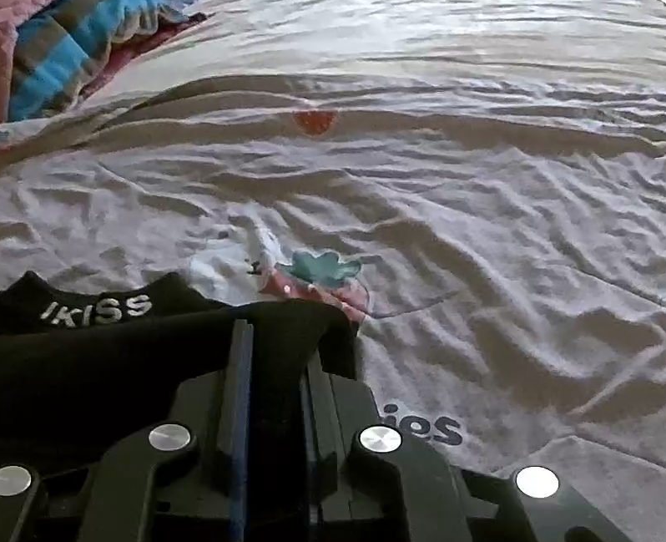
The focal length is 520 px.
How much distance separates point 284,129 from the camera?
20.41 inches

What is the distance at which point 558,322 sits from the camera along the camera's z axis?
0.958 feet

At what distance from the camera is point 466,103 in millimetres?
502

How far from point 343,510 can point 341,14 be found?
3.235 ft

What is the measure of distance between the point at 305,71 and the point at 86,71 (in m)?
0.364

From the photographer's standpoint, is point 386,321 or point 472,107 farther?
point 472,107

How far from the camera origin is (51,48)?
2.165ft

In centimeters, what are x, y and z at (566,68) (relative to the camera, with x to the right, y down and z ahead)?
(30.5, -24.5, 57.0)

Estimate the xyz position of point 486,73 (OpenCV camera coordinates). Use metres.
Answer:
(0.196, -0.239, 0.584)

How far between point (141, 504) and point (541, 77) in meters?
0.626

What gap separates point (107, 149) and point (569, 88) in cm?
55.0

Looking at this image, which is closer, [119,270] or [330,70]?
[119,270]

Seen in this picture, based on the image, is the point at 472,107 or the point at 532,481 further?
the point at 472,107

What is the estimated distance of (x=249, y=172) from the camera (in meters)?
0.479

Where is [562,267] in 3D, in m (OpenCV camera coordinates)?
(0.158, 0.001, 0.326)

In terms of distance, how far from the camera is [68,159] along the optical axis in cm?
56.1

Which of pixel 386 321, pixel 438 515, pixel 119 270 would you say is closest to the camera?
pixel 438 515

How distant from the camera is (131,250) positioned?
1.365ft

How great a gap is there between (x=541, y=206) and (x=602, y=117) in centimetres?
16.2

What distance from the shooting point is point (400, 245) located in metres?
0.373

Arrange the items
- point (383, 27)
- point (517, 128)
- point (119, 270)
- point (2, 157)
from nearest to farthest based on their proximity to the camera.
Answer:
point (119, 270), point (517, 128), point (2, 157), point (383, 27)

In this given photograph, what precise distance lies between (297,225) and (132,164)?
0.768ft

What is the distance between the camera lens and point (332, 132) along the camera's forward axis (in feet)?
1.641
